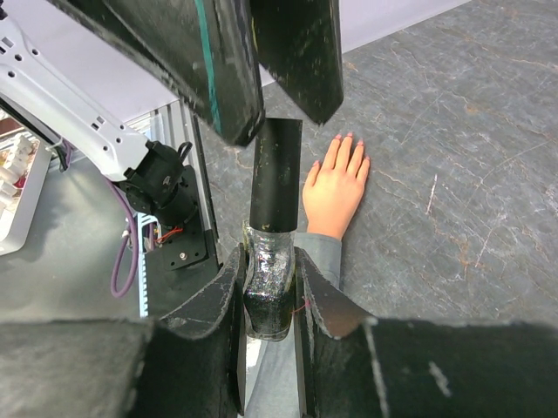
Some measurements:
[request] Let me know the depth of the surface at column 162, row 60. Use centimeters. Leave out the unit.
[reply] 8.7
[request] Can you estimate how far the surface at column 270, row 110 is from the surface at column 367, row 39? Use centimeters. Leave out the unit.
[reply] 26.4
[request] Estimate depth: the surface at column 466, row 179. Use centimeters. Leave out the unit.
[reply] 46.7
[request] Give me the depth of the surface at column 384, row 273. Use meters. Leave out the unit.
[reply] 0.430
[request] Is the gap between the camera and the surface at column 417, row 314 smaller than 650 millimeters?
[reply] yes
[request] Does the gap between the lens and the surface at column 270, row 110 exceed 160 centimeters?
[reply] no
